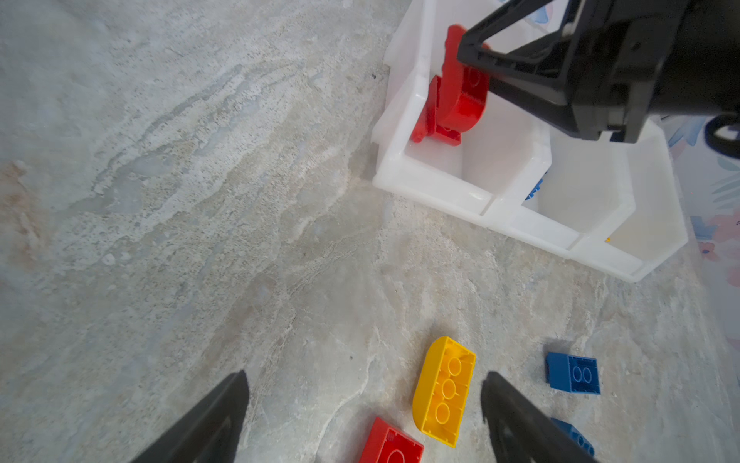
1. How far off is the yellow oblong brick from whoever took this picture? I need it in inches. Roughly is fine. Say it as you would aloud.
Eight inches.
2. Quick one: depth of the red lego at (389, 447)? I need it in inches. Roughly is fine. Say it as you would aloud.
Seven inches.
